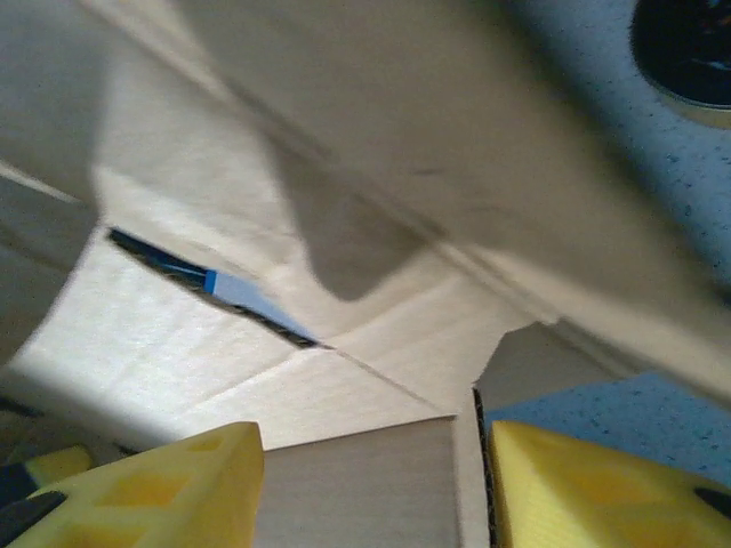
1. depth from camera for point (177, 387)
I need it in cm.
16.5
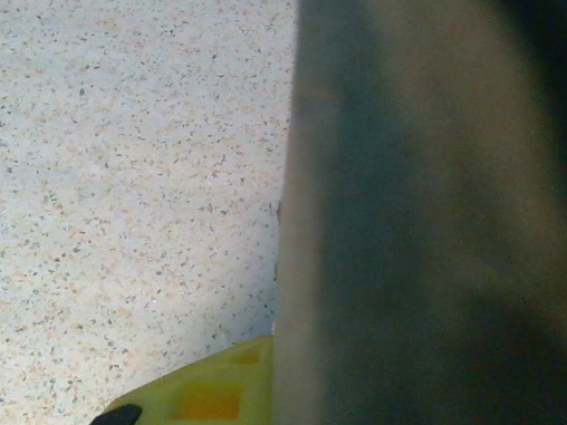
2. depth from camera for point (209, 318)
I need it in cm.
27.3
